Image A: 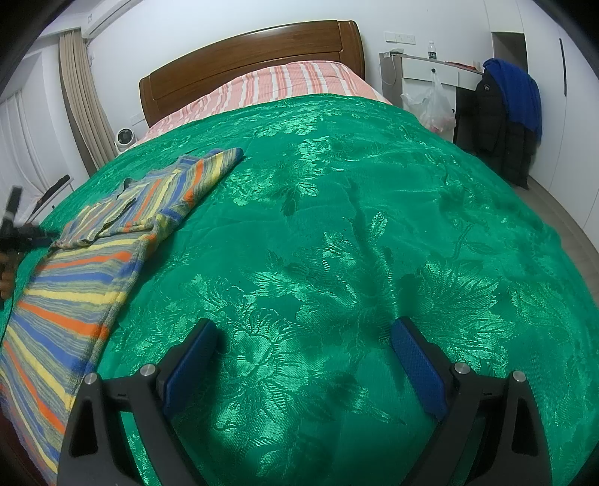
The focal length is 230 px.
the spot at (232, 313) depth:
124 mm
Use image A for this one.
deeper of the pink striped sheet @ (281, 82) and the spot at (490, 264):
the pink striped sheet @ (281, 82)
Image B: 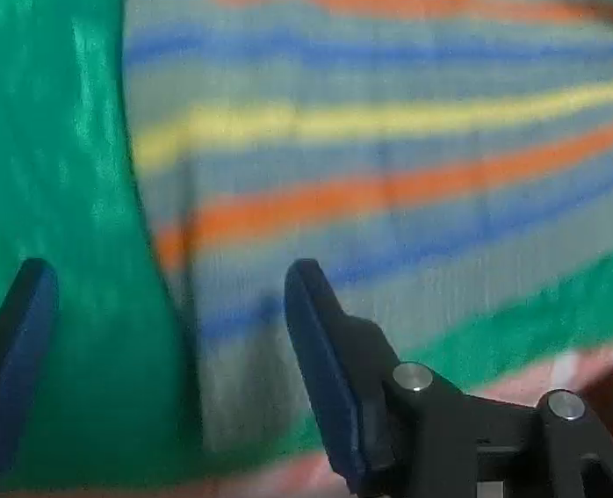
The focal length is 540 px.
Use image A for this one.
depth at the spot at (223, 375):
101 mm
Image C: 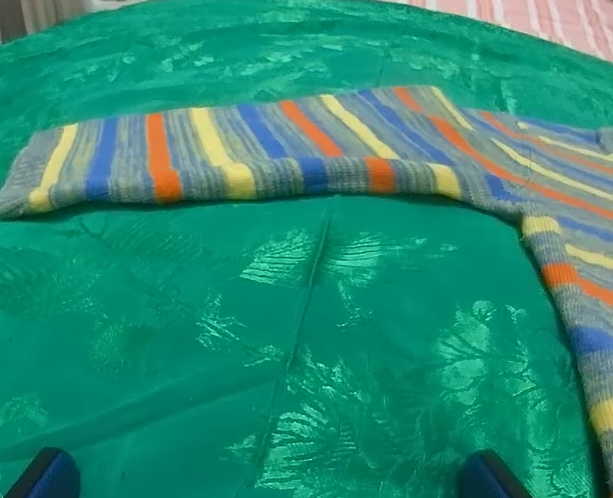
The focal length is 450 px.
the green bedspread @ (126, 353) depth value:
117 mm
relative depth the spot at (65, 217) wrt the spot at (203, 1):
-642 mm
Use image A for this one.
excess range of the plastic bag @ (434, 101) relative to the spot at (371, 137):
704 mm
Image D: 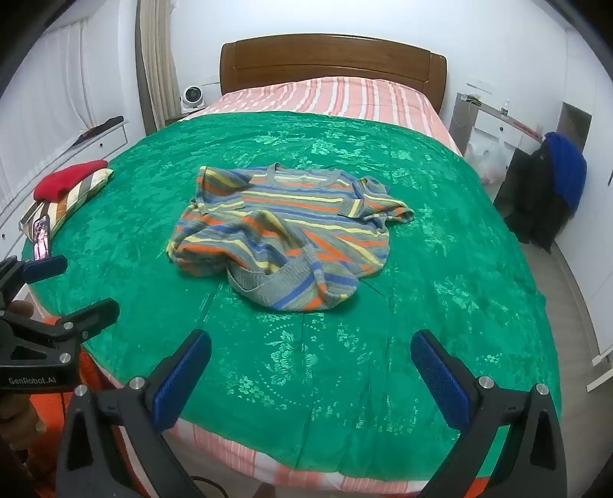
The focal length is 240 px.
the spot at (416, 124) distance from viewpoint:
1095 mm
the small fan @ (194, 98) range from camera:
1780 mm
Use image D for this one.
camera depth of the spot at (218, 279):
326 mm
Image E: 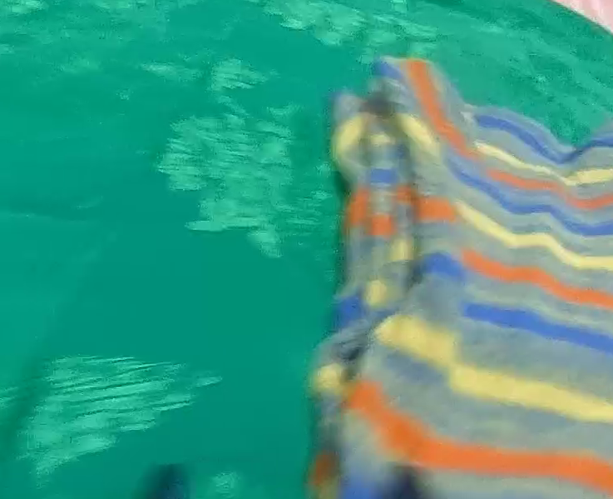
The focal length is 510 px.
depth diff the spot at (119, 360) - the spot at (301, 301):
-34 mm
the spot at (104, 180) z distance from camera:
203 mm
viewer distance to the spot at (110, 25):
301 mm
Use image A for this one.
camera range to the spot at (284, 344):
108 mm
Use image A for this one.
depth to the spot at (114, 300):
135 mm
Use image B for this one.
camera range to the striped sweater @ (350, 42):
173 mm
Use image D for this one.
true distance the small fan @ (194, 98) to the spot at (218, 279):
2494 mm
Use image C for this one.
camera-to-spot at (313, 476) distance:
92 mm
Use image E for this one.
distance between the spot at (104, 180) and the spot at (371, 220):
113 mm
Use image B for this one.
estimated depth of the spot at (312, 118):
158 mm
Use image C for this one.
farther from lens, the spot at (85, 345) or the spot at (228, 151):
the spot at (228, 151)
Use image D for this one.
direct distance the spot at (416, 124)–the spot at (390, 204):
1085 mm
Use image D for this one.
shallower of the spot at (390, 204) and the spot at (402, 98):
the spot at (390, 204)
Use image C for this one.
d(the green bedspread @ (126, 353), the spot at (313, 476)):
62 mm
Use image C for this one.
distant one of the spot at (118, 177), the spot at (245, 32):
the spot at (245, 32)
